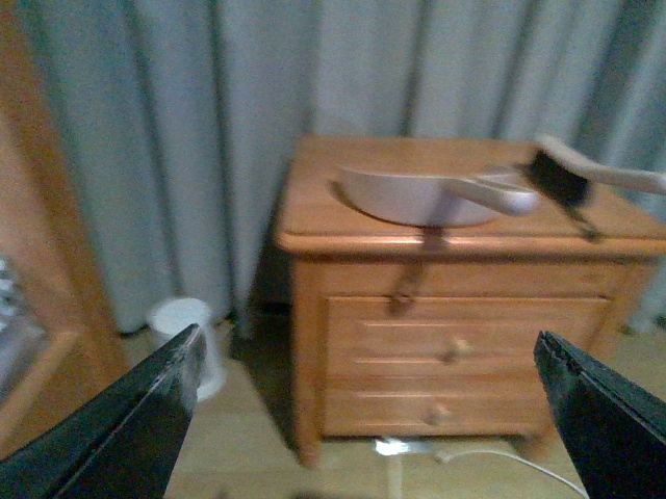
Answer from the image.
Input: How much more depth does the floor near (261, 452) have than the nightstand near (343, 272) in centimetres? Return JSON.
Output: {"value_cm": 24.2}
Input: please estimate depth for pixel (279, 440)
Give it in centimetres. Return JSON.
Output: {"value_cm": 75.6}
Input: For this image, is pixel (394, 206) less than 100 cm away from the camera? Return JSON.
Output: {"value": true}
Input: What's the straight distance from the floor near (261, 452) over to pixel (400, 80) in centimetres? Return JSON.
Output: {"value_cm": 70.7}
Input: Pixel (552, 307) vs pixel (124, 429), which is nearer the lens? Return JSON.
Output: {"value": "pixel (124, 429)"}
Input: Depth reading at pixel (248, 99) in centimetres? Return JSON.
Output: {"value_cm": 70.3}
